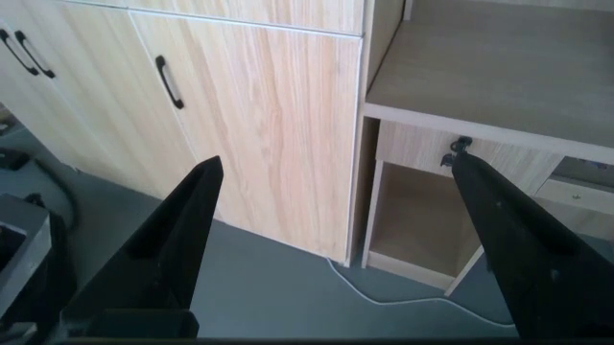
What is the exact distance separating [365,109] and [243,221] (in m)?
0.558

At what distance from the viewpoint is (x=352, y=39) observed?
1.418 feet

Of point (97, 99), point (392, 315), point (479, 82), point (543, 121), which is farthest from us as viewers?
point (392, 315)

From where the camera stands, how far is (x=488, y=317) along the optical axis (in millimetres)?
885

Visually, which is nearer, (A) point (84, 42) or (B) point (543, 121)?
(B) point (543, 121)

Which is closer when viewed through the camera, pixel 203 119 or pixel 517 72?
pixel 517 72

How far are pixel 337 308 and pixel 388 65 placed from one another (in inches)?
26.52

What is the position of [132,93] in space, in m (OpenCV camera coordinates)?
(-0.372, -0.177, 0.672)

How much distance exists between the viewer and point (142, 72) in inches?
24.18

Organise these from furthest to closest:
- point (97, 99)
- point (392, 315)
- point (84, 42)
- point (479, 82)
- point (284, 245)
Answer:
point (284, 245), point (392, 315), point (97, 99), point (84, 42), point (479, 82)

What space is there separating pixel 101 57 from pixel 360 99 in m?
0.522

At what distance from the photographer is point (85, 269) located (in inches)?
37.65

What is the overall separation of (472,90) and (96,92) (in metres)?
0.779

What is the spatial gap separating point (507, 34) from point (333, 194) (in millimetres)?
470

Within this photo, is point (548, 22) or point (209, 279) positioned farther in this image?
point (209, 279)

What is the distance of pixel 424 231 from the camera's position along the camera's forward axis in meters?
0.932

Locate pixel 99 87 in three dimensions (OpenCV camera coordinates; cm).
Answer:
(-46.2, -19.8, 70.0)

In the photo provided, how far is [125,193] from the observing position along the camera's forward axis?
110.6cm

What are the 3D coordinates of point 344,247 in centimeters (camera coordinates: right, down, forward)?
(10.3, 19.3, 85.2)

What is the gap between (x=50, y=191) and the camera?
44.62 inches

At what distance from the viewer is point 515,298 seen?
9.2cm

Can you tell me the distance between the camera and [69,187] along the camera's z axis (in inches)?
44.73

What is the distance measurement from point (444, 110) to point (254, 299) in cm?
73.3
